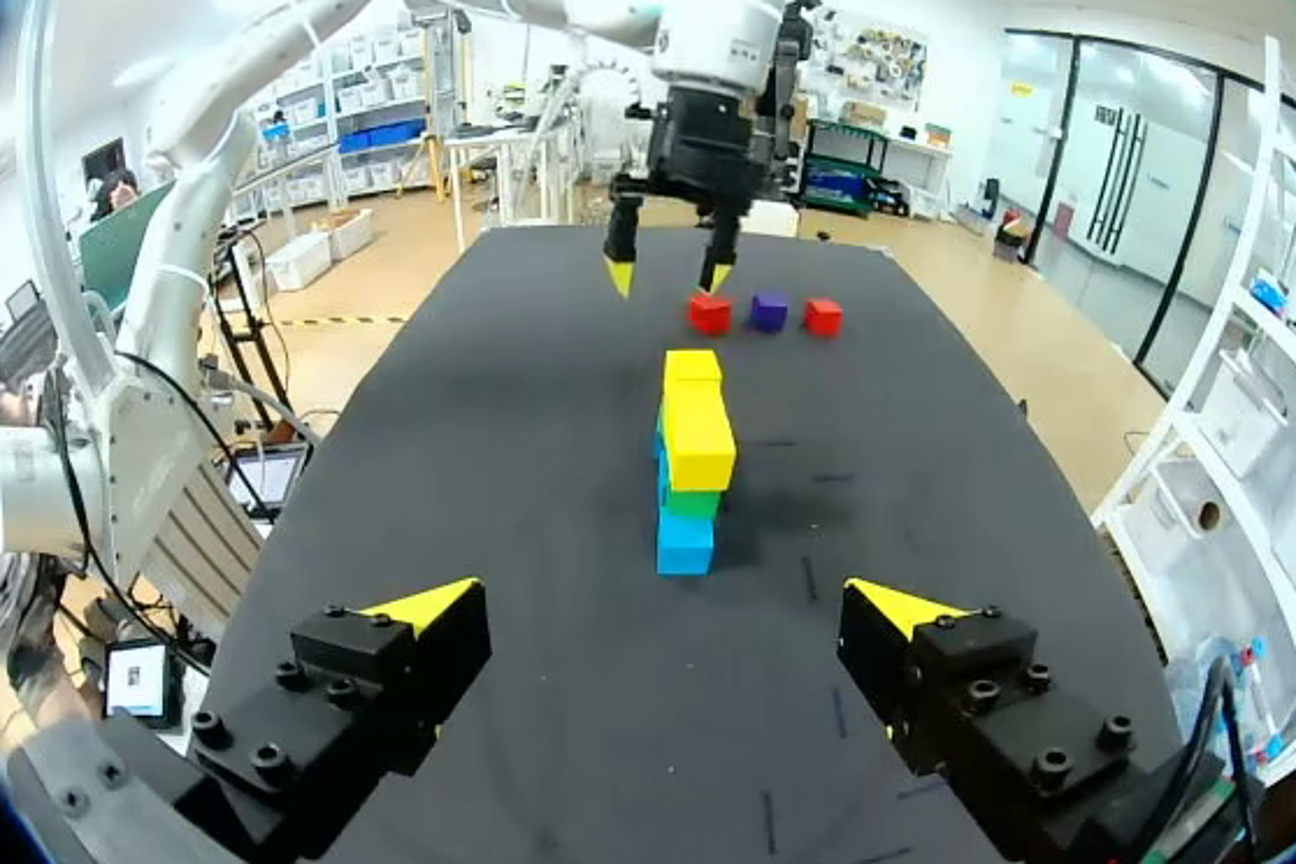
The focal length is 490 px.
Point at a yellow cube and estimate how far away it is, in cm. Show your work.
Location: (700, 433)
Edges: (665, 436), (732, 436)
Size in pixels = 732 - 665 = 67 px
Real size ≈ 3.4 cm
Depth = focal length * real size / size in pixels = 490 * 3.4 / 67 = 24.9 cm
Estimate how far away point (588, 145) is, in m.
3.786
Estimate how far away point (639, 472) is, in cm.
34.9
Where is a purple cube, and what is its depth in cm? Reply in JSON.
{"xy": [767, 314], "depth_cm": 50.9}
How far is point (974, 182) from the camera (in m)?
4.151
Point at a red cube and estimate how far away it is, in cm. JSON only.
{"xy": [823, 314], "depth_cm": 51.0}
